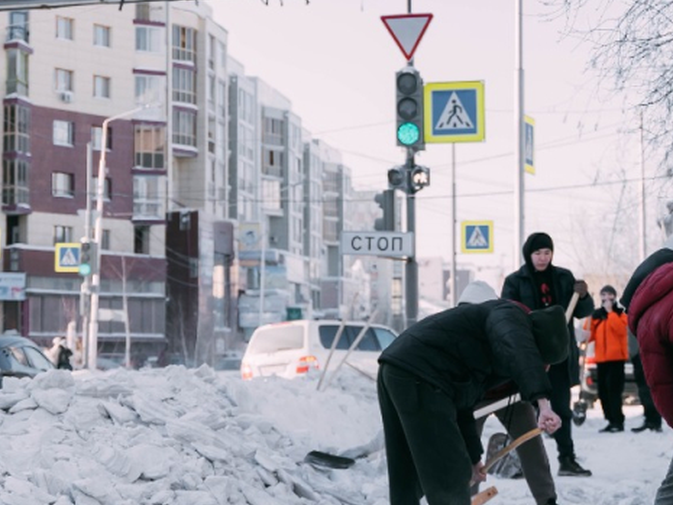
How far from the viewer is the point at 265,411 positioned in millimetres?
11936

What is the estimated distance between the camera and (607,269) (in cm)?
7720

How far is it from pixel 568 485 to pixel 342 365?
20.5 feet

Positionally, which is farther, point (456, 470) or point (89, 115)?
point (89, 115)

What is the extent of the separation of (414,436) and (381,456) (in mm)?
4856

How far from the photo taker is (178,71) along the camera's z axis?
79.1 metres

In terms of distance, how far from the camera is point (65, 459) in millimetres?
8152

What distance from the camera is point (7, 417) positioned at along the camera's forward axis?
31.1 feet

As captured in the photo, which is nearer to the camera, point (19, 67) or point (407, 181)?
point (407, 181)

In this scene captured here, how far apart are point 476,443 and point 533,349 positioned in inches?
44.6

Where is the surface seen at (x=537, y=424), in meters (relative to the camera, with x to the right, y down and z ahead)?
(1.04, 0.89, 7.90)

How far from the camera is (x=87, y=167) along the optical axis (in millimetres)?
67080

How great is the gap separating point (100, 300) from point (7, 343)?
173ft

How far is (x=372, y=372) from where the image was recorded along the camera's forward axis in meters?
18.7

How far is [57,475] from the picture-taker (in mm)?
7614

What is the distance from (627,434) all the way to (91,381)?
7.31 meters

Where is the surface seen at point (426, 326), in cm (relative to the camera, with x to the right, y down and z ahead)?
(46, 38, 781)

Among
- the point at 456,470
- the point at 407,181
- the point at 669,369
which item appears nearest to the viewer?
the point at 669,369

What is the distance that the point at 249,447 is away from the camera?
31.3ft

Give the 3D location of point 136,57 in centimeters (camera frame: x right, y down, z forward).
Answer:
(-979, -957, 7404)

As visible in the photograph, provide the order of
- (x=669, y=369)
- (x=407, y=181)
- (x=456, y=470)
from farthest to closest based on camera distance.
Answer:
(x=407, y=181)
(x=456, y=470)
(x=669, y=369)

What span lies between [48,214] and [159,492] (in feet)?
204

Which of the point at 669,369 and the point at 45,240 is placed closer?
the point at 669,369
